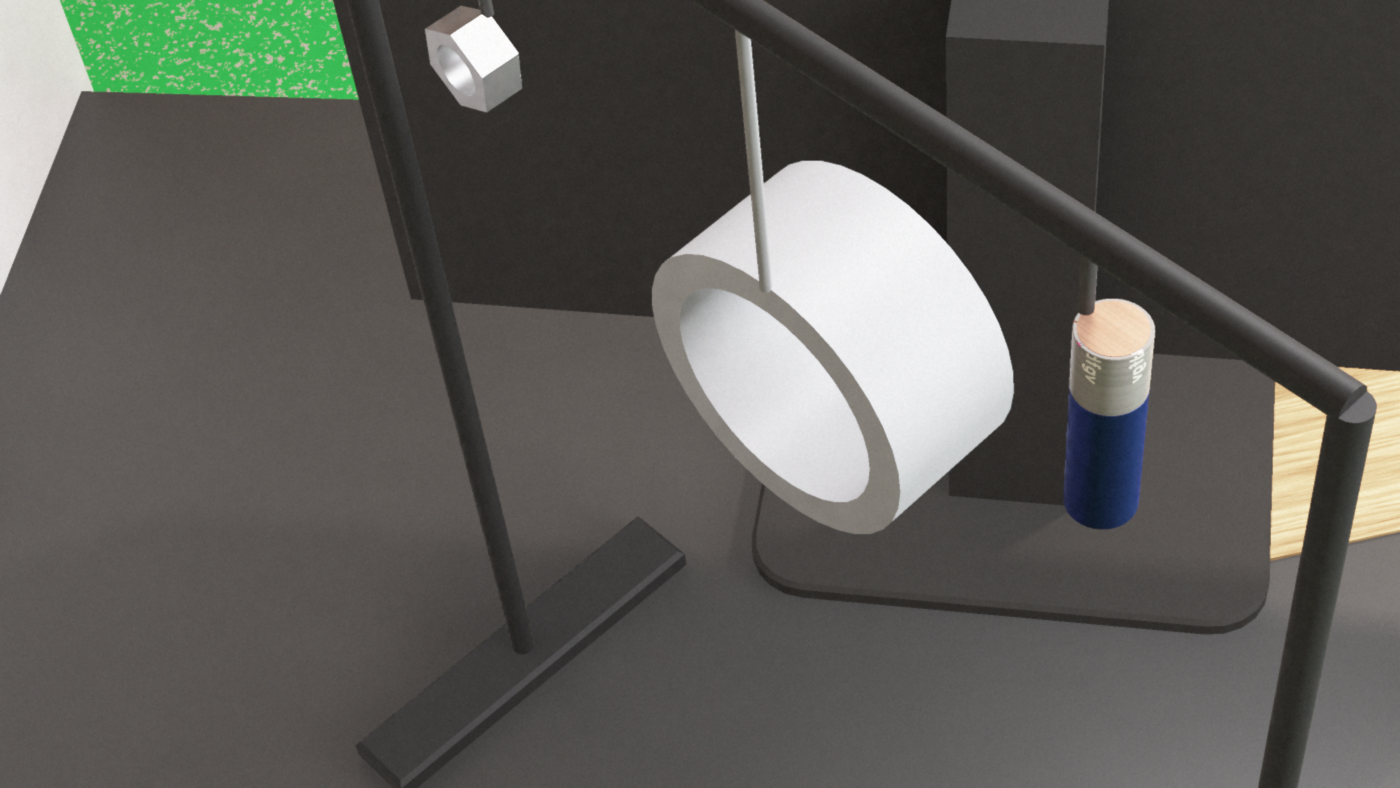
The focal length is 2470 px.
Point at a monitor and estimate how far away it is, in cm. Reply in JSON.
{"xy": [1063, 90], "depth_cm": 87.8}
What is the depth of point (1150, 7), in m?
0.88
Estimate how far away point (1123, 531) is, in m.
1.06
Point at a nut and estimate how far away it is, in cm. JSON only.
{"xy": [474, 58], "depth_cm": 69.8}
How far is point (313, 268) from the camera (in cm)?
120.8
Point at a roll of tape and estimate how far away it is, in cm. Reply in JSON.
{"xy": [861, 329], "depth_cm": 67.1}
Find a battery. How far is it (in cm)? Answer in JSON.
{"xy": [1107, 413], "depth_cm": 56.5}
